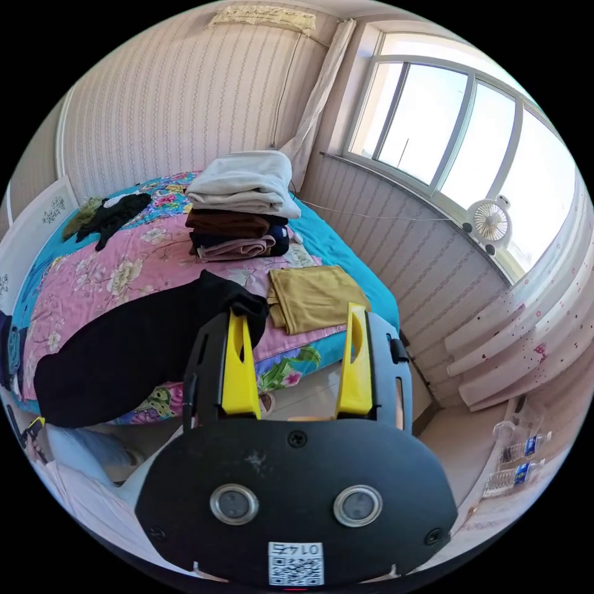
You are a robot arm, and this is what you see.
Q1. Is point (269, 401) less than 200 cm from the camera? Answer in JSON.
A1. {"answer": true}

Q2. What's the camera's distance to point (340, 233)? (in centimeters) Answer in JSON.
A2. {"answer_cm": 158.5}

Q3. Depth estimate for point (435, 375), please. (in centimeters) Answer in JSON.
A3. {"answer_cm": 97.6}

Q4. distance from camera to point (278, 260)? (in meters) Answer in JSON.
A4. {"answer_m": 0.656}

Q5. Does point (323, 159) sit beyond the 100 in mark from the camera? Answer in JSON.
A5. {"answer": false}

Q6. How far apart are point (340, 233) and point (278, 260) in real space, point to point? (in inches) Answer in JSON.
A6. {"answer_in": 46.0}

